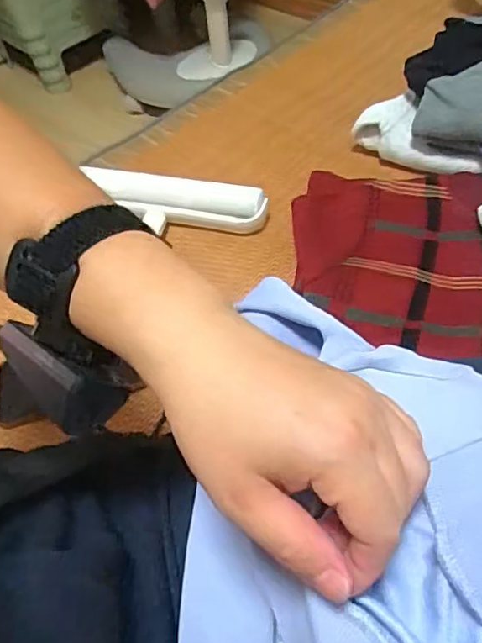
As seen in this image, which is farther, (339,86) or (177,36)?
(177,36)

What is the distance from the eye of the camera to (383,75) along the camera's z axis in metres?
0.867

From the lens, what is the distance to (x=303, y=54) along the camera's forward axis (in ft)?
3.053

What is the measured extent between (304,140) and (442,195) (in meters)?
0.236

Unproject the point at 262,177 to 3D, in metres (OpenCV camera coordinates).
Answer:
(0.036, -0.196, 0.748)

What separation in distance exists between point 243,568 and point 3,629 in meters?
0.112

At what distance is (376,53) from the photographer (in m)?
0.897

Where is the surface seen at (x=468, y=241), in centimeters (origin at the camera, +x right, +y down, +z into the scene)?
(26.6, -9.3, 60.4)

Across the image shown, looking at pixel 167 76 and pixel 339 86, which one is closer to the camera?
pixel 339 86

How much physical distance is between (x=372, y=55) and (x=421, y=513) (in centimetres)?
85.7

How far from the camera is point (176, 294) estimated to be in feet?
0.785

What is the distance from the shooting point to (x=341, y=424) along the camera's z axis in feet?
0.636

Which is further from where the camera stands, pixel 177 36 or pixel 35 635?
pixel 177 36

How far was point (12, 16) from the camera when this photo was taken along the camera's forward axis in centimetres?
187.9

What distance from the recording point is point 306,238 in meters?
0.626

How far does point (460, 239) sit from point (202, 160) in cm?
38.3

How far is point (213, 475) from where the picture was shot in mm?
213

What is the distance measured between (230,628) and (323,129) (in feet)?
2.240

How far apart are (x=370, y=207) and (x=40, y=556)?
51.4 centimetres

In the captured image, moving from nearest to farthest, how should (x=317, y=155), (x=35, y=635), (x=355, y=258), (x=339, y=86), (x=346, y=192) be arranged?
(x=35, y=635)
(x=355, y=258)
(x=346, y=192)
(x=317, y=155)
(x=339, y=86)

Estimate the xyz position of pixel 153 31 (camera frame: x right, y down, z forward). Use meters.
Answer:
(-0.270, -0.959, 1.864)

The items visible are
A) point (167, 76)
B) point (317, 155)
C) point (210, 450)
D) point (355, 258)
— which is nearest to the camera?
point (210, 450)

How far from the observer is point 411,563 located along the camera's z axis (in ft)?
0.787
